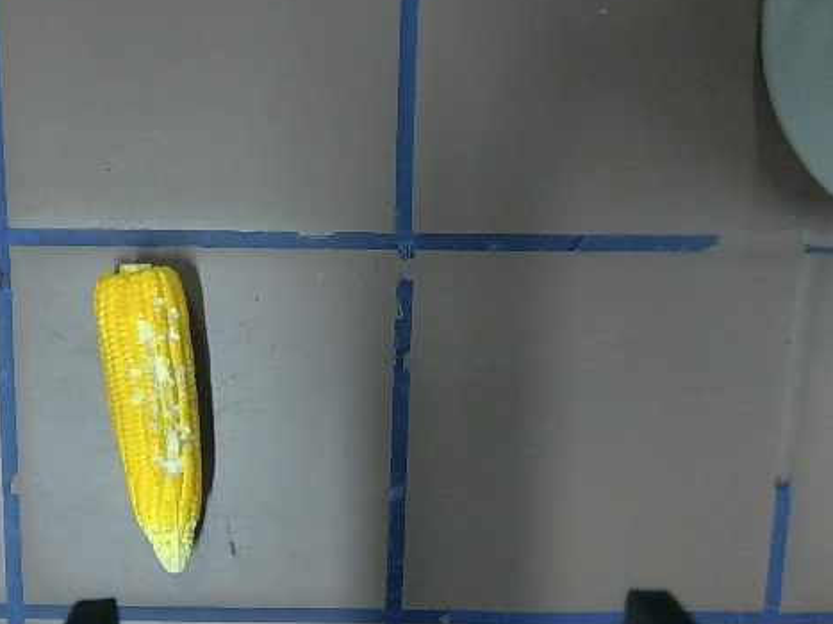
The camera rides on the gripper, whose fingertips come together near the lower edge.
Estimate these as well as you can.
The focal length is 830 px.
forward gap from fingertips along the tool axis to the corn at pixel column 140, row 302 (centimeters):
30.7
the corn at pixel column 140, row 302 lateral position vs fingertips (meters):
left: 0.103
